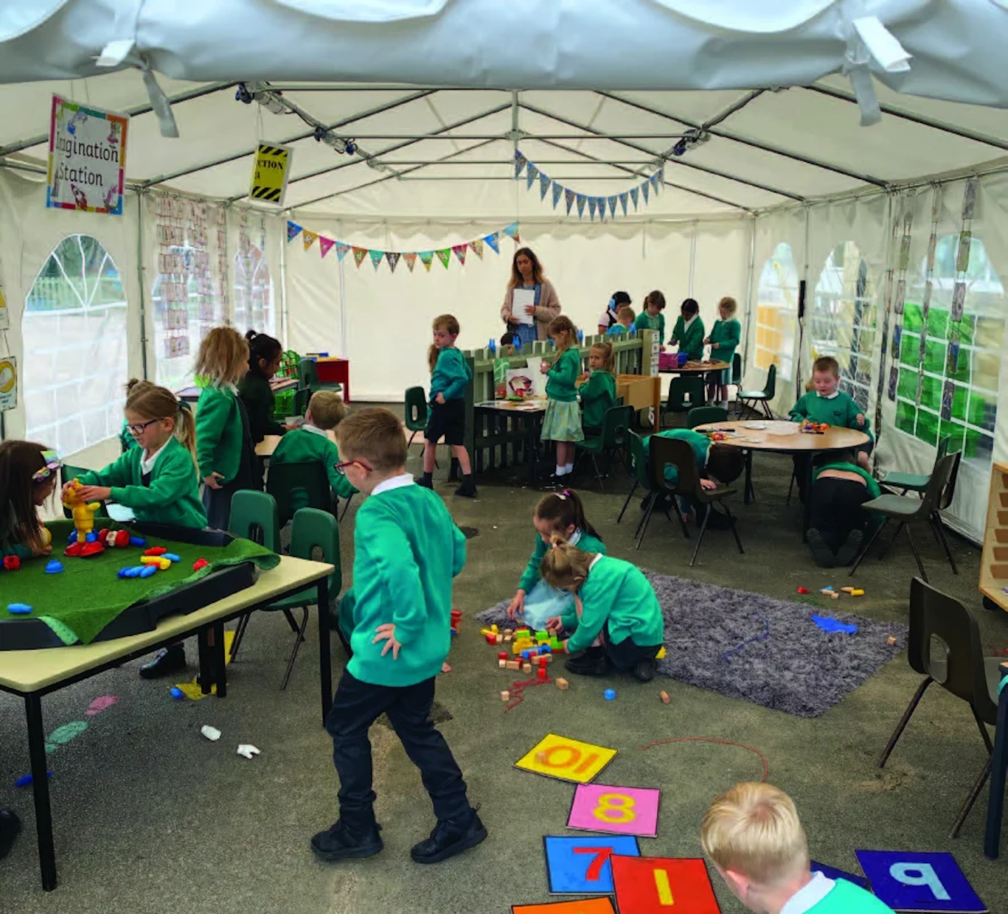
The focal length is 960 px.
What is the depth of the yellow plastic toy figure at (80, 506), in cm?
360.5
